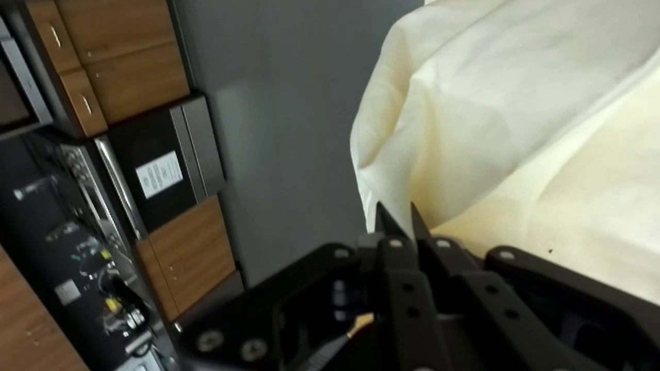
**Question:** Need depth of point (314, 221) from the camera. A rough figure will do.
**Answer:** ~9 feet

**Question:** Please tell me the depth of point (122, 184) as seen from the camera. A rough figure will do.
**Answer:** ~8 feet

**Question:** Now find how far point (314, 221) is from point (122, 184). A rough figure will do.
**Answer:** ~4 feet

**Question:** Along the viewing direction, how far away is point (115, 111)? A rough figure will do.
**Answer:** ~7 feet

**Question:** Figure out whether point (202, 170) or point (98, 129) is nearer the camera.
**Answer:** Point (98, 129)

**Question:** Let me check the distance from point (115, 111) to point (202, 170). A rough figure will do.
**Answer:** ~3 feet

